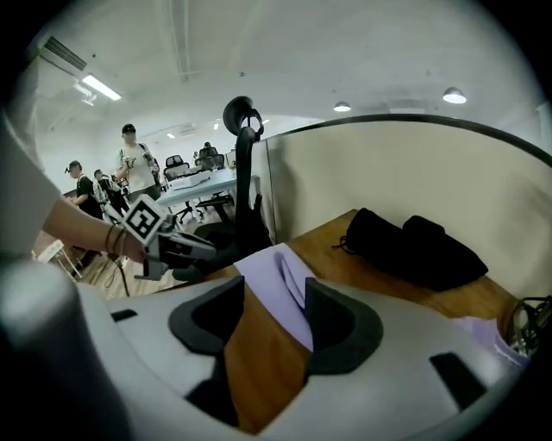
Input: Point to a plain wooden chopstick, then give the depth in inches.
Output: The camera can't see the plain wooden chopstick from here.
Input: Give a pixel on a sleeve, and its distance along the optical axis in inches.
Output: (272, 262), 8.9 inches
